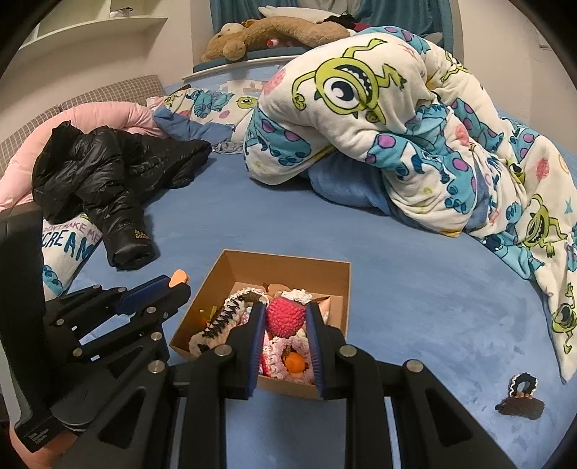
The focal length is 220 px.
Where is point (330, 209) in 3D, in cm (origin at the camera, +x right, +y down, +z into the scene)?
(11.8, -10.3, 55.8)

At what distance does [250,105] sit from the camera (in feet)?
3.025

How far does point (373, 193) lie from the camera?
1.604 feet

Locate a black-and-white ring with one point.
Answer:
[521, 397]

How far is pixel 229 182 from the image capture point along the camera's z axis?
2.358 ft

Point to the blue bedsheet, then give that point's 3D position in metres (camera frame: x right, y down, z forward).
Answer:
[415,289], at (0.236, 0.072, 0.345)

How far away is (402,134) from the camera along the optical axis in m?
0.396

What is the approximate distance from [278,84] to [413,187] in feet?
1.183

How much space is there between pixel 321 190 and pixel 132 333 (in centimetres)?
54.4

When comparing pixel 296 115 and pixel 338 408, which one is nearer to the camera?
pixel 338 408

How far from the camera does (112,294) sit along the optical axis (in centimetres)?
13.3

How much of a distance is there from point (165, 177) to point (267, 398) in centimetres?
74.5

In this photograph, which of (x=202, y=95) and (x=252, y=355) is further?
(x=202, y=95)

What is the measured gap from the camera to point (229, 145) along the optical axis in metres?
0.959

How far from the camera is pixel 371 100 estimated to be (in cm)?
33.5

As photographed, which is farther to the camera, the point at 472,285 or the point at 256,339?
the point at 472,285

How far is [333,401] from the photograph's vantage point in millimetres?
228

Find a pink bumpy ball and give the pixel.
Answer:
(286, 318)

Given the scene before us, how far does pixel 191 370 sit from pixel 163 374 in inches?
0.48

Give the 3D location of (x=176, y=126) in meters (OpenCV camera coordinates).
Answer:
(-0.563, -0.637, 0.927)
